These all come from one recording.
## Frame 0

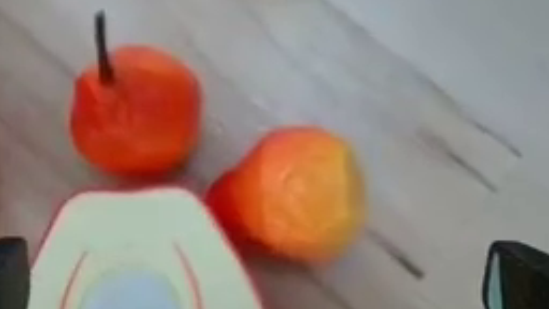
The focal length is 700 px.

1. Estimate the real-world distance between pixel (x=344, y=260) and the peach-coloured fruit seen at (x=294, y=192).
3.3 cm.
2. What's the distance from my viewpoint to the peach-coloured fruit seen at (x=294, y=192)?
14.0 cm.
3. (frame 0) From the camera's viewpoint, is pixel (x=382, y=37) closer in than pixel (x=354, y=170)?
Nope.
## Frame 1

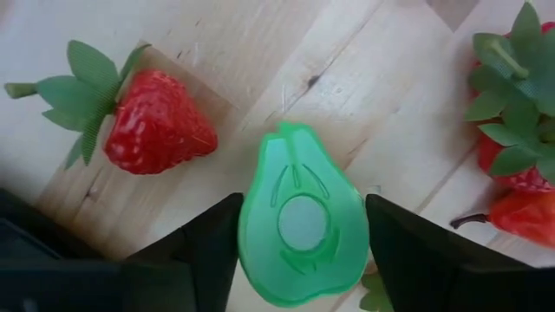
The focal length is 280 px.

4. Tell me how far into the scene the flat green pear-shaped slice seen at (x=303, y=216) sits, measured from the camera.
8.6 cm.
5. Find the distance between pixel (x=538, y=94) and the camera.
9.1 cm.
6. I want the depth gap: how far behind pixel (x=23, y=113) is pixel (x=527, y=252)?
5.0 cm.
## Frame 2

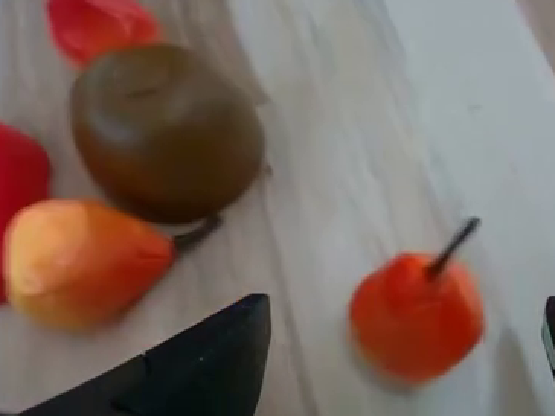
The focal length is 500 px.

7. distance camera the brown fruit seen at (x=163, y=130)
13.0 cm.
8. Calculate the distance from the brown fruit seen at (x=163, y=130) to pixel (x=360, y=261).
6.1 cm.
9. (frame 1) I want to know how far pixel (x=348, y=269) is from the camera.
8.7 cm.
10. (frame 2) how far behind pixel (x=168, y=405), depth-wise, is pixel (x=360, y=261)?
6.8 cm.
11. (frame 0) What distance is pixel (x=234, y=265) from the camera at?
14.0 cm.
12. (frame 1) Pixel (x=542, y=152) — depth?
9.7 cm.
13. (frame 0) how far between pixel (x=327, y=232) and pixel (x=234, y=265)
2.0 cm.
